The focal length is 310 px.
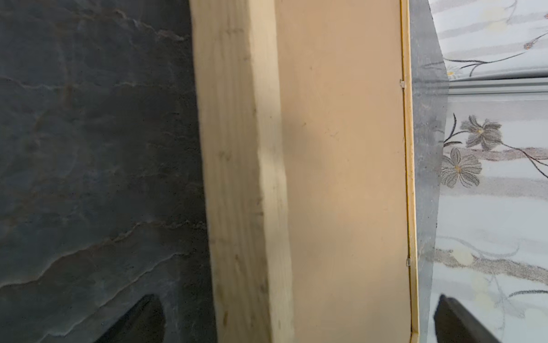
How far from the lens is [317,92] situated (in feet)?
0.541

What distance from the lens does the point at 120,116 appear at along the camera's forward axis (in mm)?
121

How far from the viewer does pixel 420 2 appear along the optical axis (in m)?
0.459

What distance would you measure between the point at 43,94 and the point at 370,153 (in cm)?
20.8

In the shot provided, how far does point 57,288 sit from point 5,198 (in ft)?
0.107

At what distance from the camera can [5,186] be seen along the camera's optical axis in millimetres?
99

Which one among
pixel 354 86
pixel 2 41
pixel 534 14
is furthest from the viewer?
pixel 534 14

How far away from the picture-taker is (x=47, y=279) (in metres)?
0.111

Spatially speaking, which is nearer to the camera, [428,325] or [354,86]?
[354,86]

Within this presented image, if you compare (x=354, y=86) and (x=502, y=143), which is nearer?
(x=354, y=86)

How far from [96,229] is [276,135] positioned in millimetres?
74

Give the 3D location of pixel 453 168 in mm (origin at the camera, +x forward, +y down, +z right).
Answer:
(787, -9, 484)

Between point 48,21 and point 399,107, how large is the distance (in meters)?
0.311

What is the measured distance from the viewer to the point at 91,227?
11.9cm

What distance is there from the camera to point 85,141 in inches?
4.44

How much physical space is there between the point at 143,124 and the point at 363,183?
0.526 feet

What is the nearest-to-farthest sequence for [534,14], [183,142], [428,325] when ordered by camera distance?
[183,142]
[534,14]
[428,325]

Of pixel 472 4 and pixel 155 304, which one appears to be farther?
pixel 472 4

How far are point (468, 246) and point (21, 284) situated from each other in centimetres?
85.7

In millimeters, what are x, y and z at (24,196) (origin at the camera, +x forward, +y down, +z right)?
(103, 6, -75)

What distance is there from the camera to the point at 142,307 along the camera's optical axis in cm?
9.2

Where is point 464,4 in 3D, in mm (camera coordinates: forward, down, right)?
(536, -305, 374)

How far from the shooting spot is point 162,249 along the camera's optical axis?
142 mm
